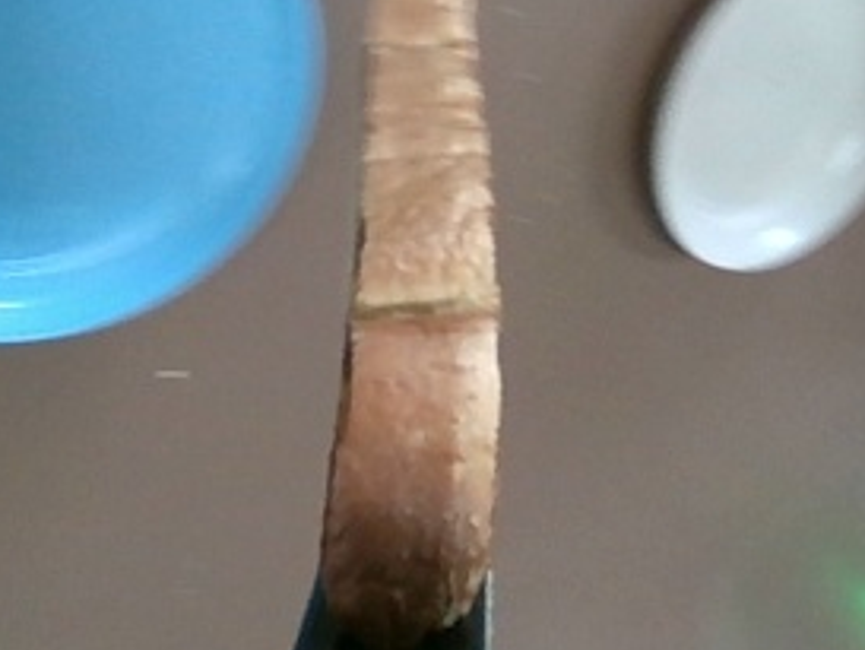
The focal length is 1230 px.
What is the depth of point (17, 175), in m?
0.453
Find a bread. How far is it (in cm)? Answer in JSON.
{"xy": [407, 553], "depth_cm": 12.7}
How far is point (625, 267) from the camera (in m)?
0.680
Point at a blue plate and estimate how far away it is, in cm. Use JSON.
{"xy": [17, 45], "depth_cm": 43.4}
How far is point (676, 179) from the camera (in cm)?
65.5
